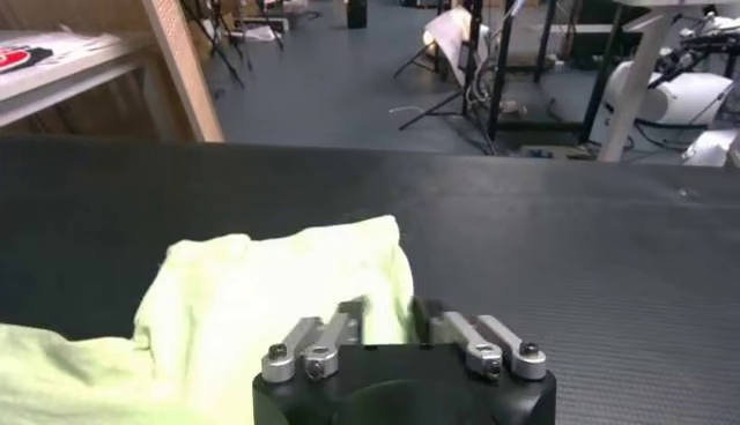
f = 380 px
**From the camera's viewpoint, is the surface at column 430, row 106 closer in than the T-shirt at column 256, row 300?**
no

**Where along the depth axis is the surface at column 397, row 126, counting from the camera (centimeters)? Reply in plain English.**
From the viewpoint of this photo, the surface at column 397, row 126 is 232.3 centimeters away.

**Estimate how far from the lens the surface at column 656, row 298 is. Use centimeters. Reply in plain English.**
In camera coordinates, the surface at column 656, row 298 has a depth of 22.6 centimeters.

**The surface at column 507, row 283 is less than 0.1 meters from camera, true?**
no

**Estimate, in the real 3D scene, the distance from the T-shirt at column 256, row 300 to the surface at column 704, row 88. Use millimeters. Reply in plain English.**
In the real scene, the T-shirt at column 256, row 300 and the surface at column 704, row 88 are separated by 2562 millimeters, point to point.

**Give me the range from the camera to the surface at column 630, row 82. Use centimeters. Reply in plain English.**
The z-distance from the camera to the surface at column 630, row 82 is 123.5 centimeters.

